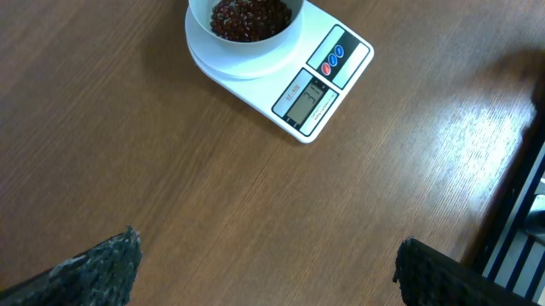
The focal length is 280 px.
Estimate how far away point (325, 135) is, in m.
0.340
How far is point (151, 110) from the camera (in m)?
0.348
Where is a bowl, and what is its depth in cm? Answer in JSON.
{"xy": [273, 41], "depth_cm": 28.6}
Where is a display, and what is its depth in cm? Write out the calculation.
Position in the image: (312, 93)
Edges: (293, 120), (318, 87)
Apparent span = sqrt((318 - 293)**2 + (120 - 87)**2) = 41 px
Real span ~ 5.2 cm
Distance from the camera = focal length * real span / apparent span = 280 * 5.2 / 41 = 35.5 cm
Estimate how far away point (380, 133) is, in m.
0.341
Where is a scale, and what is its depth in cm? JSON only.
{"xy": [294, 81], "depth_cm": 33.0}
